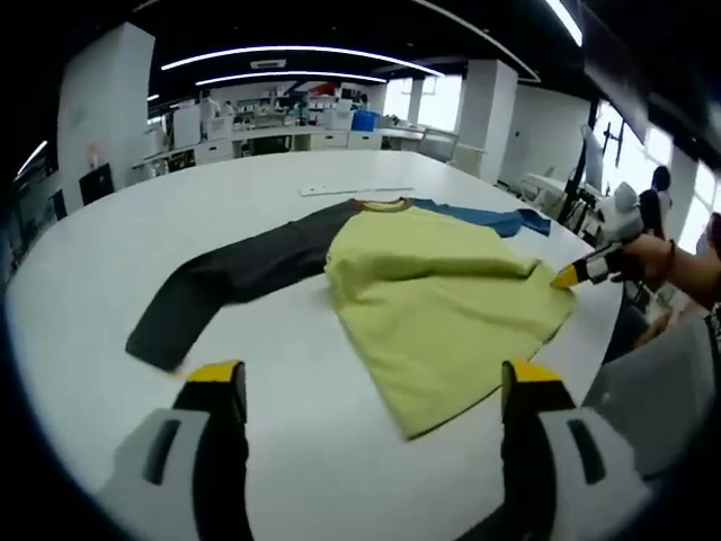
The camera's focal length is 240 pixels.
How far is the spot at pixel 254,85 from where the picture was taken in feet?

The distance from the camera to the spot at pixel 254,85 is 15.0 feet.

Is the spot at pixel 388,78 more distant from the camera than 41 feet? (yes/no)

no

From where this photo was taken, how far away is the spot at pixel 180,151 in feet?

The picture puts the spot at pixel 180,151 at a depth of 4.8 feet.

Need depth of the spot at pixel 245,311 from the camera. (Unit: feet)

The depth of the spot at pixel 245,311 is 0.7 feet.

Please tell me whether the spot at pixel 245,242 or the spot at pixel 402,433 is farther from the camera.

As for the spot at pixel 245,242 and the spot at pixel 402,433, the farther away is the spot at pixel 245,242.

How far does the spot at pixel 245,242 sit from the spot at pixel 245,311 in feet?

Measured point to point, the spot at pixel 245,311 and the spot at pixel 245,242 are 0.4 feet apart.

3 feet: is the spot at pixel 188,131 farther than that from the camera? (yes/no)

yes

